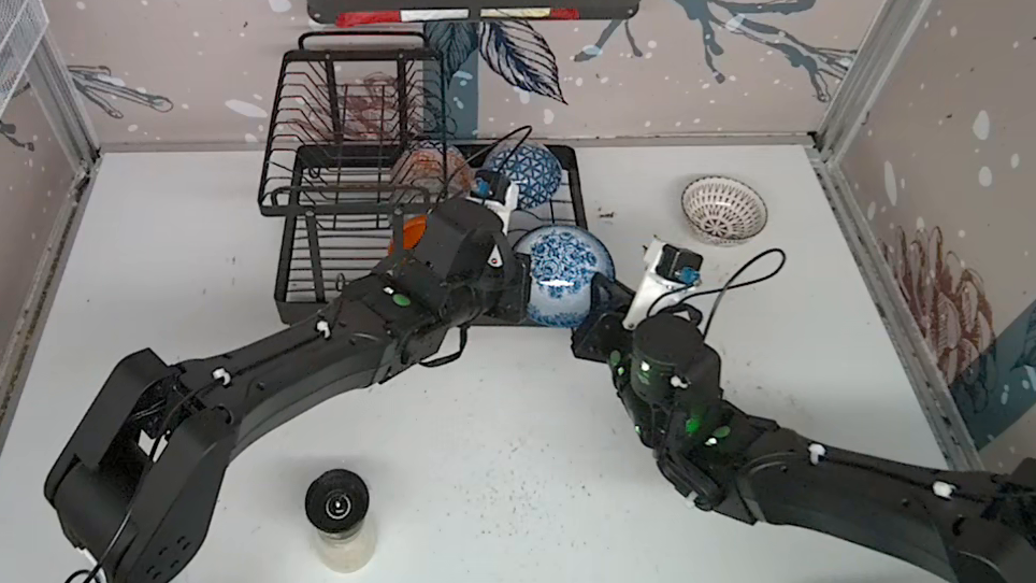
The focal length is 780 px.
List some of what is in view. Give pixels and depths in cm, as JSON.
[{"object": "black lid jar", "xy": [336, 500], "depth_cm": 76.1}]
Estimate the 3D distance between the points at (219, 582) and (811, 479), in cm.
59.8
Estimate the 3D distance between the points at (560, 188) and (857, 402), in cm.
46.1
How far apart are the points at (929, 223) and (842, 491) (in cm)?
67.3
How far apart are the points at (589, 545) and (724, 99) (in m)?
0.733
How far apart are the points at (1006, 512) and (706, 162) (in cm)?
80.7
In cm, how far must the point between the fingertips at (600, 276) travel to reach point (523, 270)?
13.4
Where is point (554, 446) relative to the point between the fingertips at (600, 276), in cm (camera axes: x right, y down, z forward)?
-4.1, 20.5, 5.9
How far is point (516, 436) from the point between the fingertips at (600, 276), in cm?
22.3
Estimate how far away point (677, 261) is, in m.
0.726
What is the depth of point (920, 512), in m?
0.491
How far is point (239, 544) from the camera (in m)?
0.856
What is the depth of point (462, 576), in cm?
82.8
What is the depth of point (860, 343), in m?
1.011
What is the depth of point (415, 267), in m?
0.691
